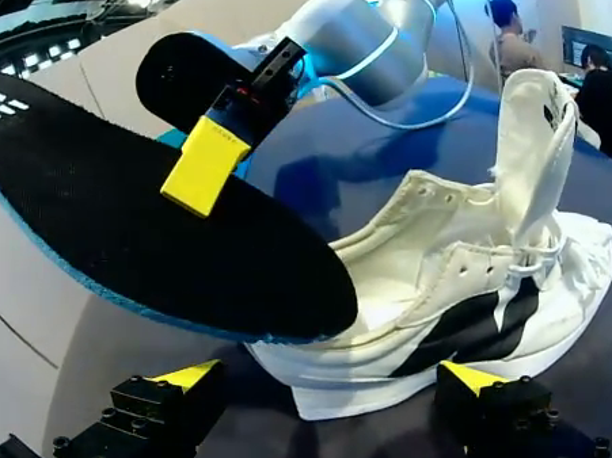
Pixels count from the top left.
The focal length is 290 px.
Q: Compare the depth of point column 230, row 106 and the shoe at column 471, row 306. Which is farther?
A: Point column 230, row 106, it's more distant.
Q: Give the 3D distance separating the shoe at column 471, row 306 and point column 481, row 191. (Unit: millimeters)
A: They're about 71 millimeters apart.
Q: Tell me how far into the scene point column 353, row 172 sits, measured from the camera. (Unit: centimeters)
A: 42.6 centimeters or so.
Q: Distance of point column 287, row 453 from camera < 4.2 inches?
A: no
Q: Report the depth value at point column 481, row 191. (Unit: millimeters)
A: Roughly 145 millimeters from the viewpoint.
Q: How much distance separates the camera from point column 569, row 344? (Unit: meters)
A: 0.119 meters, roughly.
